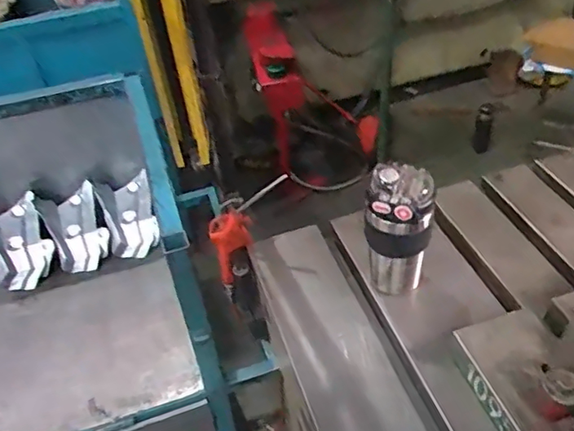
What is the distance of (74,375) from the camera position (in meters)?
1.16

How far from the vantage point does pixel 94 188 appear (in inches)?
50.10

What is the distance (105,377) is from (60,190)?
45.1cm

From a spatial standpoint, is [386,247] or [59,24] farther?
[59,24]

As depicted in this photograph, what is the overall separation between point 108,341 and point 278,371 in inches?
15.63

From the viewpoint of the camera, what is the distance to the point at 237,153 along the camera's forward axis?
2.24 meters

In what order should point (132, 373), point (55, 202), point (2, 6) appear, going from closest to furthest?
point (132, 373)
point (55, 202)
point (2, 6)

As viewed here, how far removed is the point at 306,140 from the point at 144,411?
63.99 inches

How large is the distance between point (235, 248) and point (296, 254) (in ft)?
0.34

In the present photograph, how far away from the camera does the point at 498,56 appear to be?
241.4 cm

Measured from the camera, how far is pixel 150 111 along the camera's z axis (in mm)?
1211

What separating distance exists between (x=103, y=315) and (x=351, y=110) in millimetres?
1581

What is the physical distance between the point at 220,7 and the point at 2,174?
1.01 m

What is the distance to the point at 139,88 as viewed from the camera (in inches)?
46.43

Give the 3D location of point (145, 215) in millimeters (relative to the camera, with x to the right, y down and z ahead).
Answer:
(-336, 1, 1283)

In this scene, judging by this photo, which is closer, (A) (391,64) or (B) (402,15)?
(B) (402,15)

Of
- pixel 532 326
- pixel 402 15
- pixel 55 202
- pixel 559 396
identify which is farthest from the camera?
pixel 402 15

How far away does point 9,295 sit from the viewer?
1.19 meters

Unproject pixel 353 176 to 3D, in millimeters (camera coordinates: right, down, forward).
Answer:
(286, -167, 2332)

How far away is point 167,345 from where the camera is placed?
116.3 cm

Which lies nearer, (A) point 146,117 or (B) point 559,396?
(B) point 559,396

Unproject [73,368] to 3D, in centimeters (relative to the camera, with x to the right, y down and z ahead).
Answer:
(-45.7, 32.8, 116.0)

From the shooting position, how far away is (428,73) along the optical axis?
2399 millimetres
